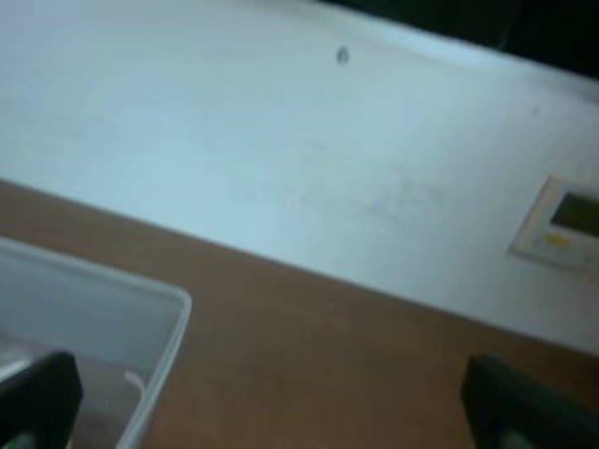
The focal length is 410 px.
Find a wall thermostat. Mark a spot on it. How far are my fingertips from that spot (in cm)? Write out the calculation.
Where the fingertips would meet: at (268, 371), depth ~ 9.5 cm
Wall thermostat: at (579, 218), depth ~ 58.4 cm
Ahead = object depth - fingertip depth = 58.4 - 9.5 = 48.9 cm
Right of the fingertips ~ 45.2 cm
Down from the fingertips ~ -4.1 cm
Straight-line distance = sqrt(ahead**2 + right**2 + down**2) = sqrt(48.9**2 + 45.2**2 + (-4.1)**2) = 66.7 cm
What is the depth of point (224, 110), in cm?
61.0
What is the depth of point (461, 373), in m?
0.537
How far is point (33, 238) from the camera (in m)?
0.564
